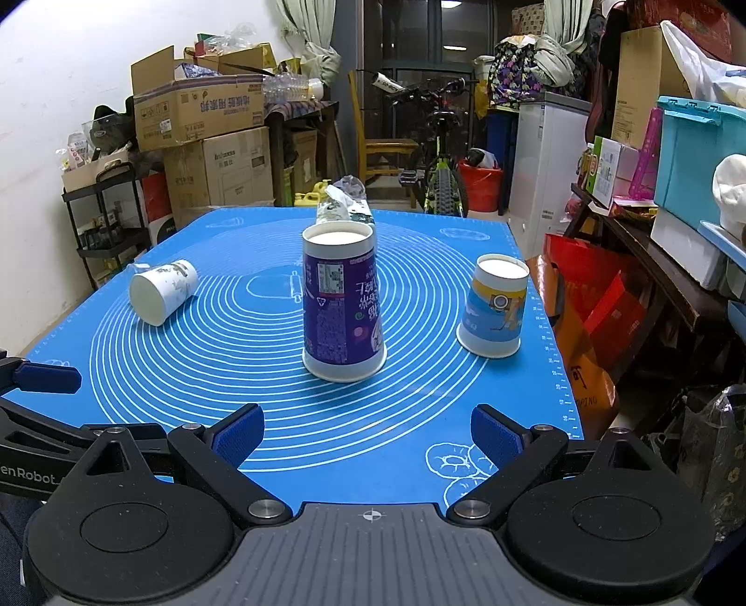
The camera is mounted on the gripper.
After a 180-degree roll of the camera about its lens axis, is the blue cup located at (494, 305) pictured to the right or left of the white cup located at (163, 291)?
left

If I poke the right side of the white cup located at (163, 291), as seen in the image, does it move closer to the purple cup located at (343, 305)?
no

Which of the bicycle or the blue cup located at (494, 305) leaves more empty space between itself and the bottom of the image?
the bicycle

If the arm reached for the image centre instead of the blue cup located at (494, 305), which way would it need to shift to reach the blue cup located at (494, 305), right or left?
right

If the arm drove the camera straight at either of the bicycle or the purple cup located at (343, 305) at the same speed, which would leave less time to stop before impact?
the purple cup

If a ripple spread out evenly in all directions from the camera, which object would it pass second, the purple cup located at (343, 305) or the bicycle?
the bicycle

